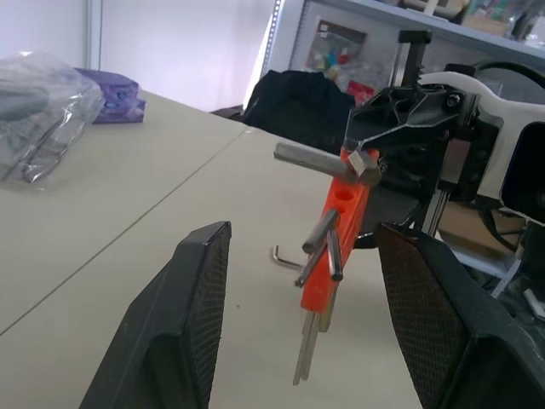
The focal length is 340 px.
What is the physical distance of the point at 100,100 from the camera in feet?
1.334

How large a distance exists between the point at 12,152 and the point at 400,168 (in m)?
0.362

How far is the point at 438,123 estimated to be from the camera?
135 millimetres

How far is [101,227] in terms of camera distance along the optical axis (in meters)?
0.313

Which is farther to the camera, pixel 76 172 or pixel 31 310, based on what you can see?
pixel 76 172

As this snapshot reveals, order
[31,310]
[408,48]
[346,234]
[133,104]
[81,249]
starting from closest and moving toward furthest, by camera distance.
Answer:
[346,234]
[408,48]
[31,310]
[81,249]
[133,104]

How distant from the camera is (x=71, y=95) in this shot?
38.3 cm

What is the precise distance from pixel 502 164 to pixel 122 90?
1.846 feet

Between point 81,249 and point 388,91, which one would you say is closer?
point 388,91

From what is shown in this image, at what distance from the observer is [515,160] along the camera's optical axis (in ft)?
0.491

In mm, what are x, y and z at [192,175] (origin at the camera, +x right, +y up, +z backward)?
(-111, 42, -461)

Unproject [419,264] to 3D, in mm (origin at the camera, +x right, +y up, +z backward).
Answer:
(32, -13, -74)

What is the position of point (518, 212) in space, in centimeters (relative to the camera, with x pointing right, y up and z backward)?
(10.8, -0.3, -14.6)

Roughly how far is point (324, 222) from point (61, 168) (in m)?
0.387

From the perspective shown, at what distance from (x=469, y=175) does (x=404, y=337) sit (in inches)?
3.93

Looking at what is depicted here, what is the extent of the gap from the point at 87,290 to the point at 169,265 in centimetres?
21.4

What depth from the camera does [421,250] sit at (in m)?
0.076

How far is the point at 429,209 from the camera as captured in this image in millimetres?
159

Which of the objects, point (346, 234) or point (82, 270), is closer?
point (346, 234)

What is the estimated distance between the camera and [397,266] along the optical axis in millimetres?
88

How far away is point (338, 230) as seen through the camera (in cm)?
9.4

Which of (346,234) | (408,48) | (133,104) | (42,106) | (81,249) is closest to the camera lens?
(346,234)

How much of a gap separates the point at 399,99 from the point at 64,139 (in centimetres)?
37.2
